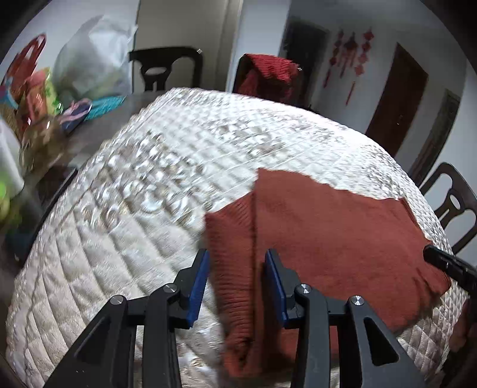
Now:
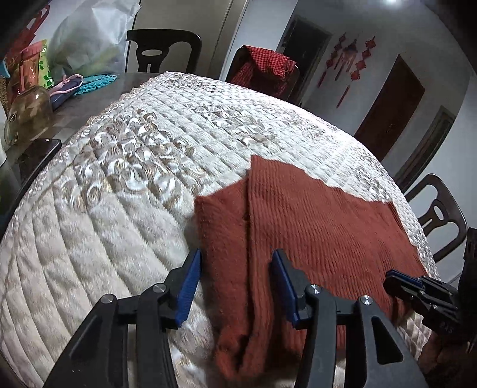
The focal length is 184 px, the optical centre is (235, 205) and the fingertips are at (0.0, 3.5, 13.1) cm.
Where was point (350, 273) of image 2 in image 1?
[358, 275]
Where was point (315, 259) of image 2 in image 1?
[321, 264]
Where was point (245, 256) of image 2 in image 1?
[251, 265]
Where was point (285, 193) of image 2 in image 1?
[291, 202]
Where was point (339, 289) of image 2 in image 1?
[345, 292]
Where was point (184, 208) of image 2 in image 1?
[197, 223]
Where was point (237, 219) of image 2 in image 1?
[244, 231]
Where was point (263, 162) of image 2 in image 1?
[269, 173]
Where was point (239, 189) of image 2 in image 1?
[247, 201]
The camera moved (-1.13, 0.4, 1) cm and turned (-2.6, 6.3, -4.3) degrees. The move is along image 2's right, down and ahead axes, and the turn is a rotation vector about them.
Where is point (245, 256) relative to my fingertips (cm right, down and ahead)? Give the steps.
In image 1: (251, 265)
Lens distortion: small
Without the rotation = (251, 265) rotated by (2.6, -6.3, 4.3) degrees = (227, 256)
Parallax in x = 227 - 245 = -18 px
Pixels from centre = 227 - 235 = -8 px
Depth = (focal length * move right - pixels from centre * move ahead) / parallax = (184 * (-1.13) - (-8) * 1) / (-18) = (-207.92 - (-8)) / (-18) = -199.92 / (-18) = 11.1 cm
Right of the camera = (x - centre x) * depth / focal length = (245 - 235) * 11.1 / 184 = 0.6 cm
Down from the camera = (y - centre y) * depth / focal length = (256 - 205) * 11.1 / 184 = 3.1 cm
Offset = (right, down, depth) - fingertips = (0.6, 3.1, 11.1) - (0.0, 3.5, 13.1) = (0.6, -0.4, -2.0) cm
Would closing now pinch that exact spot? yes
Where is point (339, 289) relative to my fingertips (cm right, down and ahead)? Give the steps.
In image 1: (345, 292)
Lens distortion: too large to triangulate
Depth: about 11.6 cm
Right of the camera: about 8.1 cm
Down from the camera: about 6.6 cm
Offset = (right, down, depth) - fingertips = (8.1, 6.6, 11.6) - (0.0, 3.5, 13.1) = (8.1, 3.1, -1.5) cm
Would closing now pinch that exact spot? no
